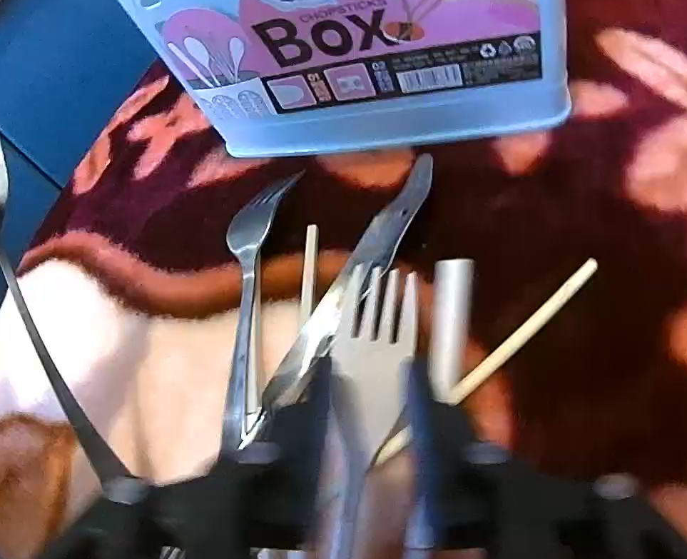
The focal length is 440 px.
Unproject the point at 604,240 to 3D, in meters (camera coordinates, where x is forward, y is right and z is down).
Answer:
(0.137, 0.093, -0.013)

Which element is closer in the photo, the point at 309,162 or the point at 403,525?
the point at 403,525

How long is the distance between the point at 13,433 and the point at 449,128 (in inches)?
11.68

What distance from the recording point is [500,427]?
121mm

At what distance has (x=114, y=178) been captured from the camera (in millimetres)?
282

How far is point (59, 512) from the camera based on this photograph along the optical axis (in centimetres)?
16.0

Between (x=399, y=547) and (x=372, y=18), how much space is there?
0.592 feet

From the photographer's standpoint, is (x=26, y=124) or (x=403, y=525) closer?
(x=403, y=525)

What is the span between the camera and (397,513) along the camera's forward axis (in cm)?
12.0

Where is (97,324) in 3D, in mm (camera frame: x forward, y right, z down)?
(205, -130, 25)

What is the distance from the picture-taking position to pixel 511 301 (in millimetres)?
139

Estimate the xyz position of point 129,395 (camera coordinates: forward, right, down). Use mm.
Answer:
(176, -97, 53)

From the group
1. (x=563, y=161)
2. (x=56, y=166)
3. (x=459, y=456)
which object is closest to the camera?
(x=459, y=456)

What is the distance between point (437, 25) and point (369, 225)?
82 millimetres

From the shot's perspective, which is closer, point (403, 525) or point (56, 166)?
point (403, 525)

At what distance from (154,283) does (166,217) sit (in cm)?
4.4

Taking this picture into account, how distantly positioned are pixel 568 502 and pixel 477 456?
0.83 inches

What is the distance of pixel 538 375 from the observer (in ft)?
0.406

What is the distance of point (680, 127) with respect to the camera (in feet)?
0.484

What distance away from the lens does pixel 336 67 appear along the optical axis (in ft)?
0.550

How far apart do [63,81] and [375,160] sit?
60.1 cm

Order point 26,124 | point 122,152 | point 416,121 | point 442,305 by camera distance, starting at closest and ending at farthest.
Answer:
point 442,305
point 416,121
point 122,152
point 26,124

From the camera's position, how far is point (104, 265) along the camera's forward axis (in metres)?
0.226
